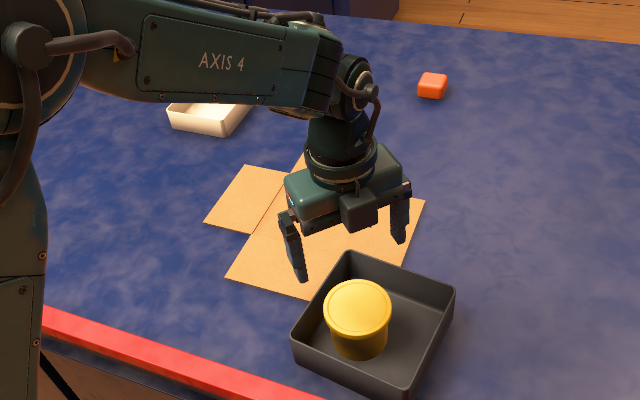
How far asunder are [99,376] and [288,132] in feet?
1.747

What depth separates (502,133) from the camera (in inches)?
40.57

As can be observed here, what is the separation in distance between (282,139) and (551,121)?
1.624 feet

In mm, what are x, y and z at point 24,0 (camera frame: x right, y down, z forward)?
(-101, -68, 195)

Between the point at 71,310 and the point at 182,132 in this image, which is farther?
the point at 182,132

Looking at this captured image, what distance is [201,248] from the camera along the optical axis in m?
0.897

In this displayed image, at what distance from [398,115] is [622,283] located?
49.7cm

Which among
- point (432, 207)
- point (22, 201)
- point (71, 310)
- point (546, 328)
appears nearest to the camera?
point (22, 201)

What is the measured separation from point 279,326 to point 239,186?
0.972 ft

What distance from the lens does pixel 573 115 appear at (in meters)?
1.048

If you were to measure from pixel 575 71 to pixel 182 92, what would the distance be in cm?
104.9

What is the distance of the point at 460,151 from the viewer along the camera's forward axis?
39.60 inches

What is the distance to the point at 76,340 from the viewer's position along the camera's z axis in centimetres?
77.6

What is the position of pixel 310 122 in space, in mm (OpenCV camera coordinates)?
(-9, -70, 514)

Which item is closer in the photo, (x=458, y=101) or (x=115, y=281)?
(x=115, y=281)

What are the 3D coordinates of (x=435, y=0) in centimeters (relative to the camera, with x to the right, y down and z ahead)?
(64.4, -111.3, 319.0)

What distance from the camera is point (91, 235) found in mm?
941

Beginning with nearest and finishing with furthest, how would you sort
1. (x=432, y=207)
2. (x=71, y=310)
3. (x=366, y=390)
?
(x=366, y=390) < (x=71, y=310) < (x=432, y=207)

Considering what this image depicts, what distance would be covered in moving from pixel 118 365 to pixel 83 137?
1.654 feet

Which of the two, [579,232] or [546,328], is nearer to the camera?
[546,328]

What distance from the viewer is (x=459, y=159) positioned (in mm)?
991

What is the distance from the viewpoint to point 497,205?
0.904 m

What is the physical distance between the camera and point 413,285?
764 millimetres
